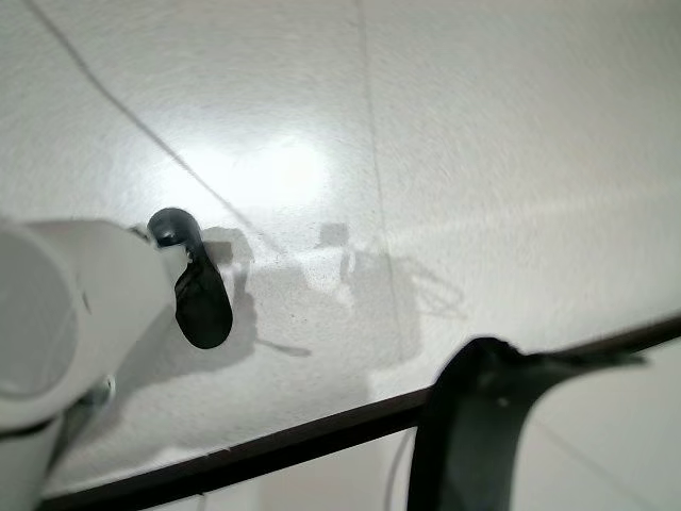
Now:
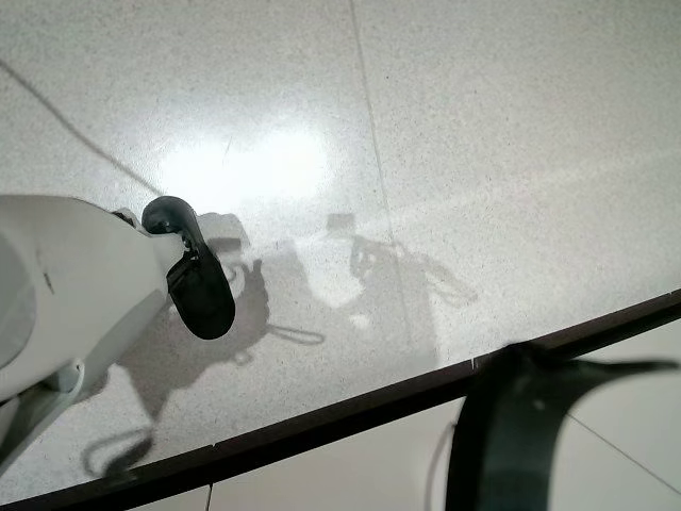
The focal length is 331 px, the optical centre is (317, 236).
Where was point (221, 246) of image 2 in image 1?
[223, 258]
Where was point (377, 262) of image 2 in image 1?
[372, 279]
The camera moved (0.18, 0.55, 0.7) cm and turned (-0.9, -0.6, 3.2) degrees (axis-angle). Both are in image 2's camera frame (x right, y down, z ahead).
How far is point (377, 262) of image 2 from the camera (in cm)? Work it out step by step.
Match in image 1: (372, 279)
Lens distortion: small
Corrected for the turn = (372, 279) rotated by (0.9, 0.6, -3.2) degrees = (378, 271)
Parallax in y = 271 - 262 = 9 px, too small to triangulate
Estimated depth: about 17.0 cm
